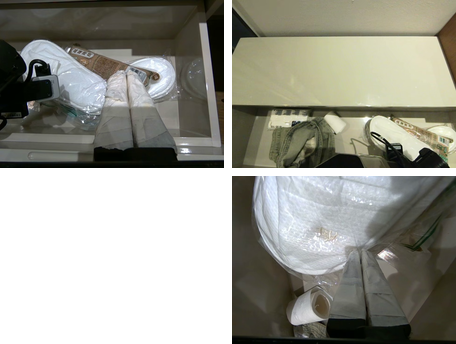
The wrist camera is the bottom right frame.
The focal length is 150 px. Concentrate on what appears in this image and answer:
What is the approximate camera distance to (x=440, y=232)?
17.5 centimetres

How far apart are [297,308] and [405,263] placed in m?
0.234

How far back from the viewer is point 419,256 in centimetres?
20.4

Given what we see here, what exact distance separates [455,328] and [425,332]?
69mm

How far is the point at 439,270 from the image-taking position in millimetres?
207

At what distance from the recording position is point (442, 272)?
20.6 centimetres

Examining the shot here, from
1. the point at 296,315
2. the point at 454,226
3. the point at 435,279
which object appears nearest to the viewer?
the point at 454,226

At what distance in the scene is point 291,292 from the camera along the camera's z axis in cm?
37.8

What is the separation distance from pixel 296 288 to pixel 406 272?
0.253 m

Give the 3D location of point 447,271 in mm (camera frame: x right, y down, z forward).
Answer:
(140, 16, 200)

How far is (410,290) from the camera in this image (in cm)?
24.2

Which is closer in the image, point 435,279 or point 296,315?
point 435,279

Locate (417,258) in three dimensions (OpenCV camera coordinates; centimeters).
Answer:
(10.1, -0.3, 20.6)

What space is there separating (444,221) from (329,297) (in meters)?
0.253

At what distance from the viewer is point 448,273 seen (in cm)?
19.8

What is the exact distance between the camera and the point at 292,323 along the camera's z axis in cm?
34.9

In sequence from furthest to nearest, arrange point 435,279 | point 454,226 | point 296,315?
point 296,315 → point 435,279 → point 454,226

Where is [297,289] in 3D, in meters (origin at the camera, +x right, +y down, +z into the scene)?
(-0.111, 0.070, 0.361)

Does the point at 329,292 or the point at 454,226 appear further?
the point at 329,292

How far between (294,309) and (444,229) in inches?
12.09

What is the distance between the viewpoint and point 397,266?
0.225 metres

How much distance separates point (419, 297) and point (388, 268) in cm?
7.5
